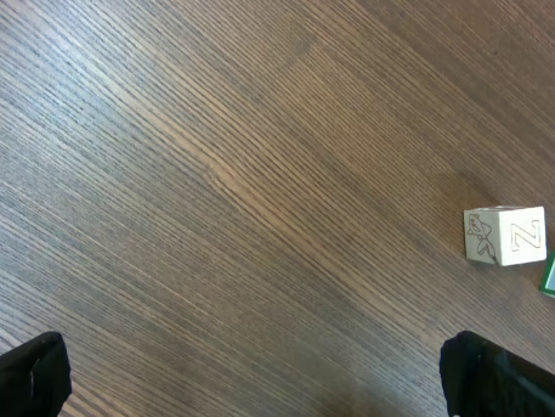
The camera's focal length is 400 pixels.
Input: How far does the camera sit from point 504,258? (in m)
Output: Roughly 0.217m.
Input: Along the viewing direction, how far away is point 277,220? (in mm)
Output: About 218mm from the camera.
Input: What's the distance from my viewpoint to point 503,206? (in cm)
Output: Roughly 25.1cm from the viewpoint.
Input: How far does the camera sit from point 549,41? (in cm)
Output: Point 549,41 sits about 26.0cm away.
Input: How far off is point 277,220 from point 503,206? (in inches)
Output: It's about 5.7in.
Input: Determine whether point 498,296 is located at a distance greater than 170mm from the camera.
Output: Yep
